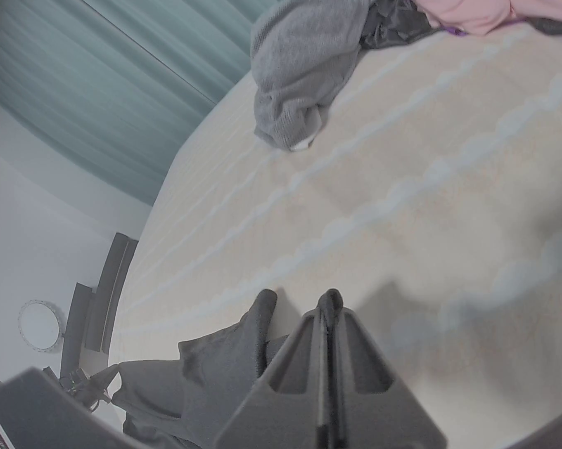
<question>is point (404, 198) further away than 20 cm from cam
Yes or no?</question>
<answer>No.</answer>
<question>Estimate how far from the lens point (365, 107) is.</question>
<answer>17.9 cm.</answer>
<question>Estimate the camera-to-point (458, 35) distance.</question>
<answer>11.4 cm.</answer>
